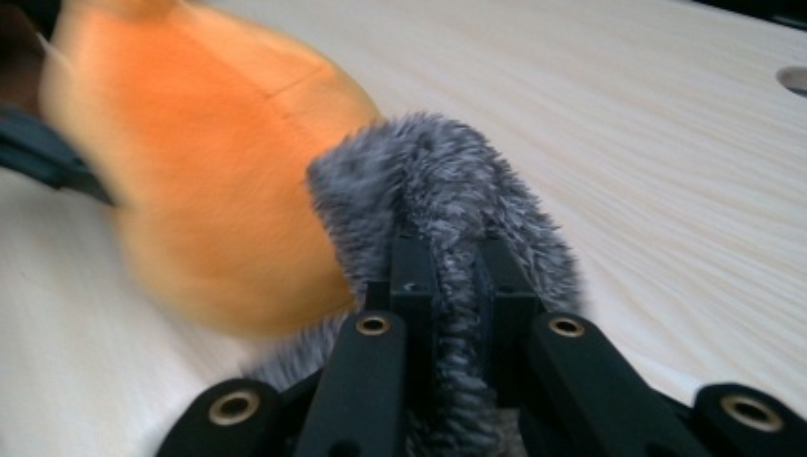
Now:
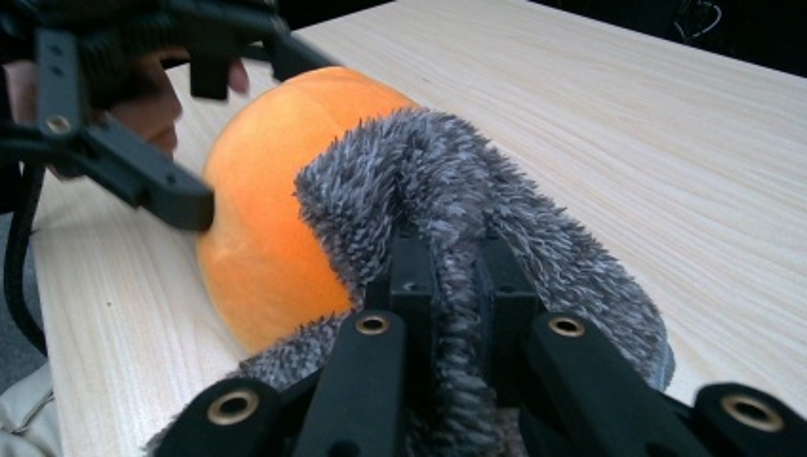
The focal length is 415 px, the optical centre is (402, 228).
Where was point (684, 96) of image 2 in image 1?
[620, 35]
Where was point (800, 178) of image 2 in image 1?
[721, 111]
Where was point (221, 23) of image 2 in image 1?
moved
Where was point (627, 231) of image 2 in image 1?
[559, 170]
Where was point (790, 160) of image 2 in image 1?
[714, 95]
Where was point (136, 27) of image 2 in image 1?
out of view
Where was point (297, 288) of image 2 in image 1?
[204, 238]
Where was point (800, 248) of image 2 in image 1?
[716, 177]
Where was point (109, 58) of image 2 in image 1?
out of view
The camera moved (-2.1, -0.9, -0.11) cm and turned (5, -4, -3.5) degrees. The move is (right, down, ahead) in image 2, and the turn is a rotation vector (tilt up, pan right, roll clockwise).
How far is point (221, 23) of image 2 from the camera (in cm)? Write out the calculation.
Match in image 1: it moved, so can't triangulate
Depth ≈ 17.1 cm
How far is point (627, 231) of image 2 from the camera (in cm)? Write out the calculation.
Match in image 1: (559, 170)
Lens distortion: small
Corrected for the turn = (559, 170) rotated by (-5, 4, 3.5) degrees = (594, 216)
Shift in x = 594 - 627 = -33 px
Pixels from centre = 594 - 402 = 192 px
Depth = (focal length * move right - pixels from centre * move ahead) / shift = (415 * (-2.1) - 192 * (-0.11)) / (-33) = (-871.5 - (-21.12)) / (-33) = -850.38 / (-33) = 25.8 cm
